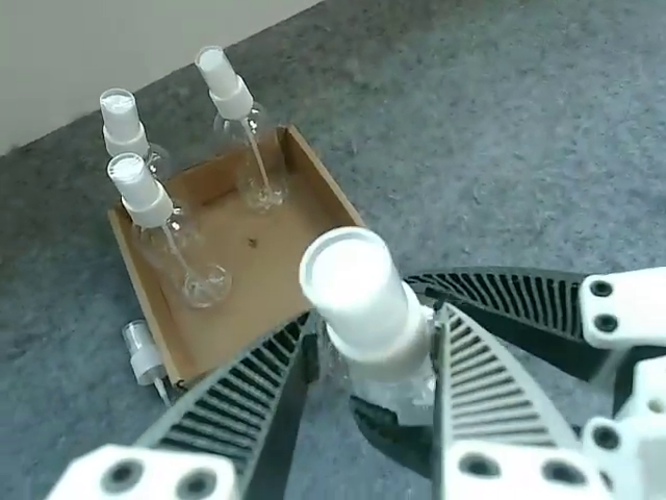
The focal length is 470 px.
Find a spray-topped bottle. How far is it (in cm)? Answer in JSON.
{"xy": [244, 127], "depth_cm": 30.0}
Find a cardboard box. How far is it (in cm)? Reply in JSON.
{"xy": [262, 247], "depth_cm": 36.1}
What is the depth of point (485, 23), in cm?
46.0
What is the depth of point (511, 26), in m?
0.455
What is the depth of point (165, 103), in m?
0.446
